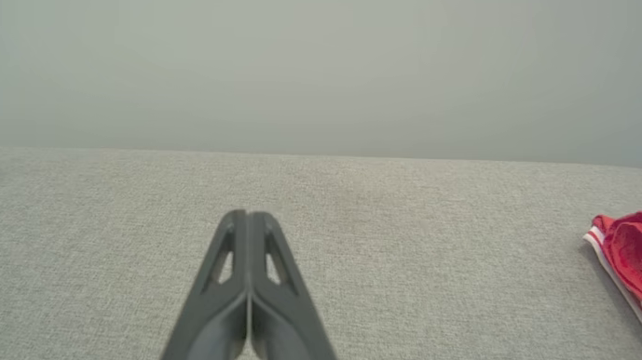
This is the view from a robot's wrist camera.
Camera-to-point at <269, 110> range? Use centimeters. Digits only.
67.3
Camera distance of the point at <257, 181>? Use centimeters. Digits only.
41.3
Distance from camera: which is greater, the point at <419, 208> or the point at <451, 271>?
point at <419, 208>
